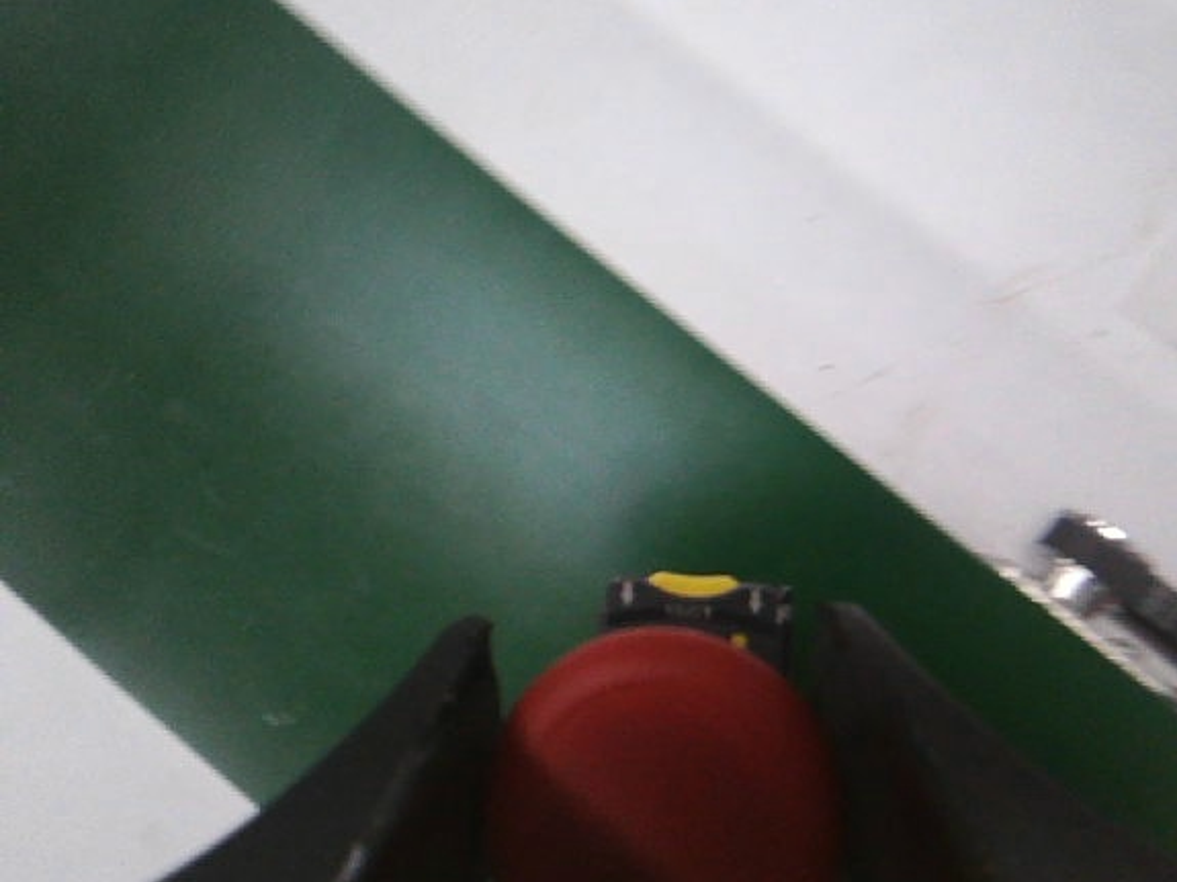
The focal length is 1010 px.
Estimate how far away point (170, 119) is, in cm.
24.9
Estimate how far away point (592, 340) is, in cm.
23.7
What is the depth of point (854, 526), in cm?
22.9
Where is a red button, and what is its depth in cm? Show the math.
Pixel: (666, 786)
Edge pixels: (494, 779), (834, 779)
Size in pixels = 834 - 494 = 340 px
Actual size ~ 3.3 cm
Depth = focal length * actual size / size in pixels = 1010 * 3.3 / 340 = 9.8 cm
